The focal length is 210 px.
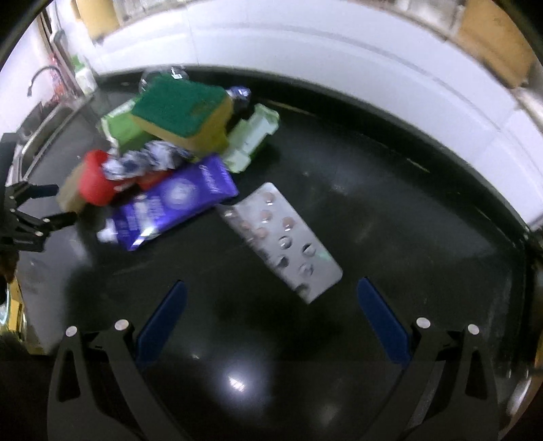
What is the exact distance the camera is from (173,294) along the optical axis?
0.10m

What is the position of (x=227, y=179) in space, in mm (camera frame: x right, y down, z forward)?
(-43, -41, 191)

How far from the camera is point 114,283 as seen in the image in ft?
0.50

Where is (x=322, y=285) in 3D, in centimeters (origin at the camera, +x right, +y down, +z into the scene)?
(3.9, 4.9, 15.4)

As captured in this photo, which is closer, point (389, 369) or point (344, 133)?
point (389, 369)

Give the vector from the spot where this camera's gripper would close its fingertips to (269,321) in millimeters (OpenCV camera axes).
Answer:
(-3, 38, 15)

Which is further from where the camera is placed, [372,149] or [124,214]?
[372,149]

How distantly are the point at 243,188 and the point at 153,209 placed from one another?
3.50 inches

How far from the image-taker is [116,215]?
0.16 m

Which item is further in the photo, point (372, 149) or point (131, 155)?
point (372, 149)

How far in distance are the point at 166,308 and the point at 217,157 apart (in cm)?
15.6

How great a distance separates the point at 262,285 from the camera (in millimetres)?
156

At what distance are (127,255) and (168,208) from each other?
65 millimetres

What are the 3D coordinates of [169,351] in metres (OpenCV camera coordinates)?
(-0.085, 0.106, 0.130)

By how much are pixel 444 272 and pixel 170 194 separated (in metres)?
0.28

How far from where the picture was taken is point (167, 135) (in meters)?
0.16

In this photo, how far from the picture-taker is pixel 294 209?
18.3 cm

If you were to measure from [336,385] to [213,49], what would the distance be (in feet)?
1.41

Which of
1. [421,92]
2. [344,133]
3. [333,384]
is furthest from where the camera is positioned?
[344,133]

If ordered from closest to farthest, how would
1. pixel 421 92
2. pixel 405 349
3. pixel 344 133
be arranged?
pixel 405 349 < pixel 421 92 < pixel 344 133

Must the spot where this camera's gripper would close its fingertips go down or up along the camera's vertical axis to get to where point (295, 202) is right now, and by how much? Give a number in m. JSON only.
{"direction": "up", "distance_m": 0.054}

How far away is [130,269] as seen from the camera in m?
0.16

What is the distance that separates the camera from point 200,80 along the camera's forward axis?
0.903ft

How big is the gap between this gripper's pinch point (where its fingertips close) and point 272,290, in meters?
0.03

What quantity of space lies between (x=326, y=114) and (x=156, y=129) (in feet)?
0.66

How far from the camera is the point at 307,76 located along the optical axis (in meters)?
0.21

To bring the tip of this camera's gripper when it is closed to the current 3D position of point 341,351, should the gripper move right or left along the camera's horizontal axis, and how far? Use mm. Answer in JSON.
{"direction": "right", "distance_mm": 51}
